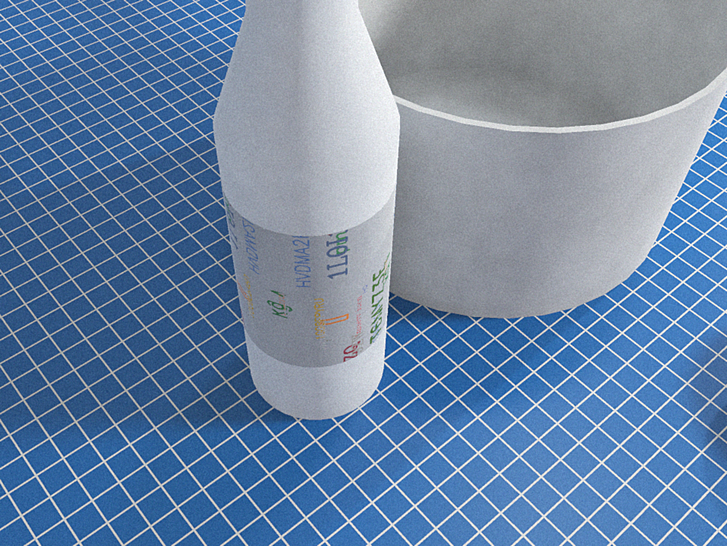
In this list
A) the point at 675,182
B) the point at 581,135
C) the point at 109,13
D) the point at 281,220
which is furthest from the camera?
the point at 109,13

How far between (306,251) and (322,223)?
0.045ft

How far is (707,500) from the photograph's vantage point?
329mm

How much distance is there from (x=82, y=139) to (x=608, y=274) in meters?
0.295

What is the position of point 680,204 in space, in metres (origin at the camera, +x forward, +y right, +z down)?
(0.439, 0.169, -0.037)

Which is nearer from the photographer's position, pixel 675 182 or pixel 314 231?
pixel 314 231

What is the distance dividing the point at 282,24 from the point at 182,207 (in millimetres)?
225

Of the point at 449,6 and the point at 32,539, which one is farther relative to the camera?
the point at 449,6

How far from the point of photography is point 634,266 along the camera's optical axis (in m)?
0.401

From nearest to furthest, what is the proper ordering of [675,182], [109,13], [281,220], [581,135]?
1. [281,220]
2. [581,135]
3. [675,182]
4. [109,13]

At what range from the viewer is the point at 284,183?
24.5cm

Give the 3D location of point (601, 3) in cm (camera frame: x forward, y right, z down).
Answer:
(44.7, 13.0, -14.7)

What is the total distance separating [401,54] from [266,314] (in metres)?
0.244

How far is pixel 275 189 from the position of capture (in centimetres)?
24.8

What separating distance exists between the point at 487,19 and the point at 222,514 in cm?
31.8

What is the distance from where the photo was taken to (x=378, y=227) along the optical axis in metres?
0.276

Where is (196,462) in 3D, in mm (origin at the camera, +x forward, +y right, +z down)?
(336, -68, 77)

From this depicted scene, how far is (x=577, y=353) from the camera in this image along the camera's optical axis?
0.374 m

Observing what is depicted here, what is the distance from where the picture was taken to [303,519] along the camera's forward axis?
32.1 cm

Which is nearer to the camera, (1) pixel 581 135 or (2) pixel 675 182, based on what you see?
(1) pixel 581 135

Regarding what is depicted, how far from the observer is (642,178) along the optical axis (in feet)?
1.089

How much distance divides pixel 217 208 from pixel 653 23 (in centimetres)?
24.6

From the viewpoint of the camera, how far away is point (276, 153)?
0.241 m
